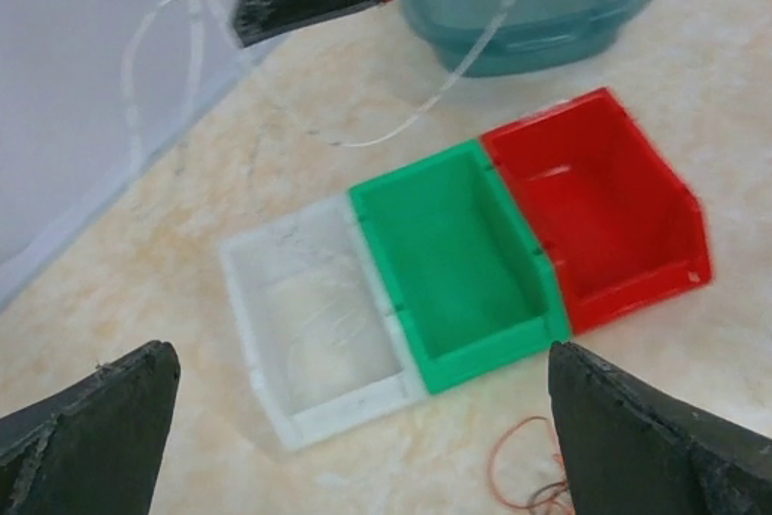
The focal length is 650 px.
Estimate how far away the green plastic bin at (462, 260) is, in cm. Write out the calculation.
Physical span ≈ 18.3 cm
Edge pixels: (421, 162), (504, 365)
Span in pixels = √((504 − 421)² + (365 − 162)²) = 219 px
Depth = focal length × physical span ÷ span in pixels = 650 × 18.3 ÷ 219 = 54.3 cm
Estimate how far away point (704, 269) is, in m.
0.49
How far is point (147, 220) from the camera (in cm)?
68.9
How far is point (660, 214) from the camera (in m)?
0.52
